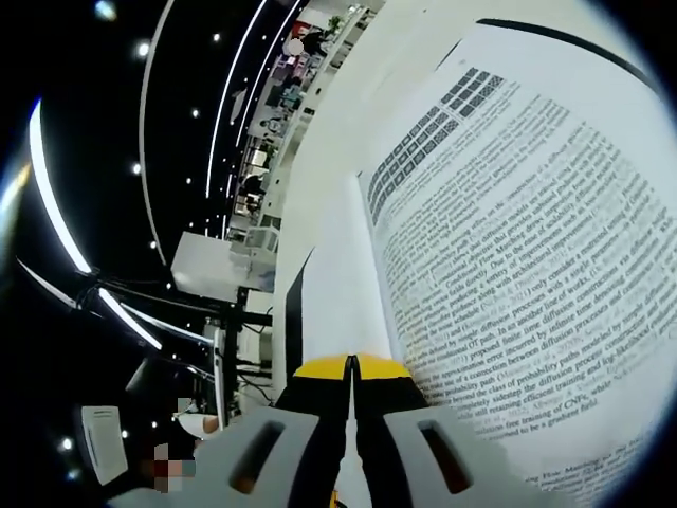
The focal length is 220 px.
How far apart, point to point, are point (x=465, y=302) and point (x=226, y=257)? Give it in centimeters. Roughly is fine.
Approx. 467 cm.
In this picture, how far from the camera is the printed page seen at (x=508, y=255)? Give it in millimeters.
Approx. 62 mm.
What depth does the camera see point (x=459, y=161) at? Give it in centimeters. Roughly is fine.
Approx. 9 cm.
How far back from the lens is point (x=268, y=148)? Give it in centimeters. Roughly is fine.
Approx. 497 cm.
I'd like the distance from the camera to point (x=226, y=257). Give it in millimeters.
Approx. 4036 mm.
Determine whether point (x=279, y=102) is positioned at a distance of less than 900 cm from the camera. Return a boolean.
True
